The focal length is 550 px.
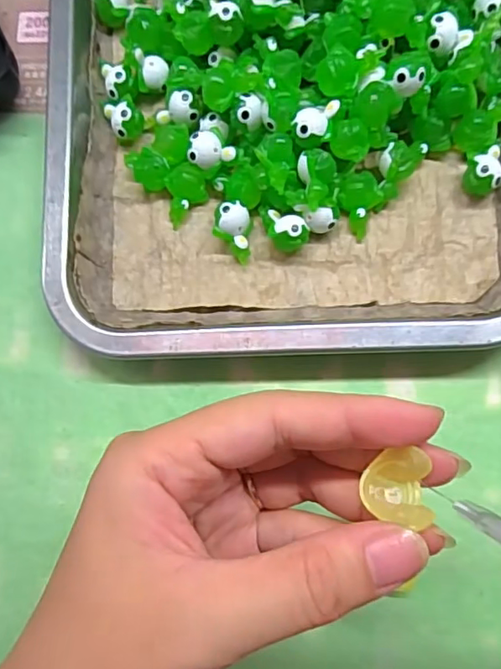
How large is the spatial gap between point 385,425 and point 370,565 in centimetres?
3.5

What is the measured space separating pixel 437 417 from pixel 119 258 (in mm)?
161

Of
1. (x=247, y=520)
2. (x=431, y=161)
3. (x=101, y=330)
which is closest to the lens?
(x=247, y=520)

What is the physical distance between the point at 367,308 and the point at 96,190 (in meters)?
0.13

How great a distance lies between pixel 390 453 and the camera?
0.480 feet

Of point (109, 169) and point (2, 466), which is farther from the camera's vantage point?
point (109, 169)

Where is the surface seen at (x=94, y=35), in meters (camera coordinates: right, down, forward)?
(-0.072, -0.134, 0.269)

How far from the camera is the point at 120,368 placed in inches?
9.45

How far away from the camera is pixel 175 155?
0.825 ft

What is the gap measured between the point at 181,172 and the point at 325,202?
0.06m

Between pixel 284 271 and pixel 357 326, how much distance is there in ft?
0.15

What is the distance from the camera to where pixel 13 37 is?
28.0 centimetres

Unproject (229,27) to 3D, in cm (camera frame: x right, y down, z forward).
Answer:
(-0.9, -12.2, 24.1)

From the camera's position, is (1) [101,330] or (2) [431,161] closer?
(1) [101,330]

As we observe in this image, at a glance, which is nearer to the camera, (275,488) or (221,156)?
(275,488)

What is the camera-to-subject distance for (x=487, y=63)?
0.24 m

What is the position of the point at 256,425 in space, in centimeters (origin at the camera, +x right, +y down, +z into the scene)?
(0.1, 2.4, 14.0)

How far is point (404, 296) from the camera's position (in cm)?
24.0

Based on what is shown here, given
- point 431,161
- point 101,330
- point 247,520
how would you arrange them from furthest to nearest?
point 431,161
point 101,330
point 247,520

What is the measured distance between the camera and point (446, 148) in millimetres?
249

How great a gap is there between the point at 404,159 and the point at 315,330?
0.260 feet

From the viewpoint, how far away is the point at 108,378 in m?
0.24

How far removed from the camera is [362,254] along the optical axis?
24.4 centimetres
